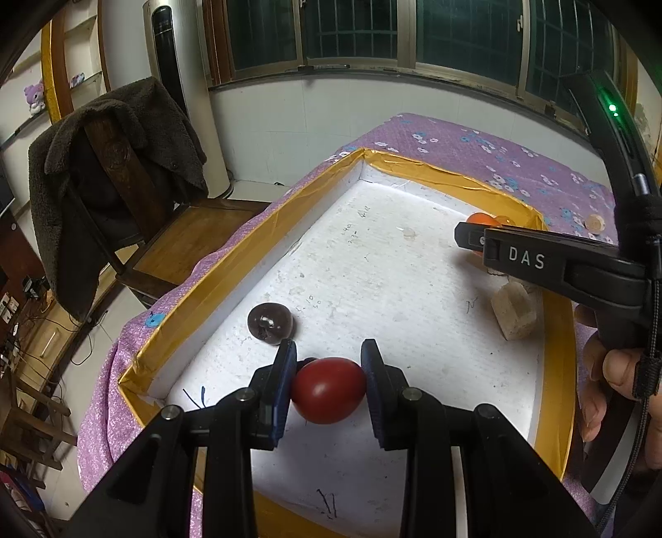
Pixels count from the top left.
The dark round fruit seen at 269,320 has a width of 2.7 cm.
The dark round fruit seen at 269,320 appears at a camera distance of 14.0 cm.
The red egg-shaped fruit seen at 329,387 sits 8.9 cm from the camera.
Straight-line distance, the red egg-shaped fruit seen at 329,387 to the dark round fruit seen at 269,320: 6.4 cm.
